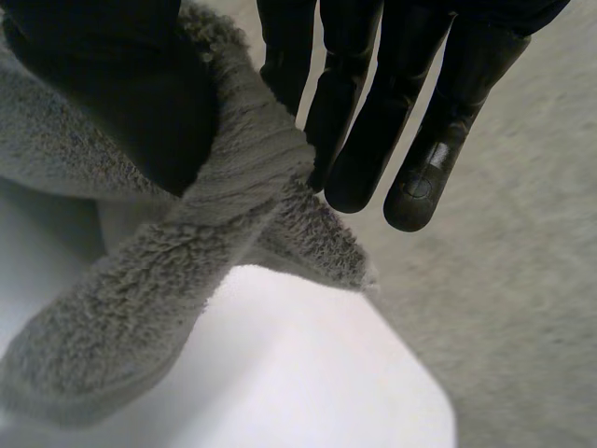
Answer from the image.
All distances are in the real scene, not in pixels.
The direct distance between the point at <288, 396> and the point at <173, 427> works out to 14.8 cm.
The direct distance between the point at <524, 58> and the point at <385, 223> works out to 32.9 cm.
The direct distance between the point at <337, 335> and the point at <579, 80> works out to 51.0 cm.
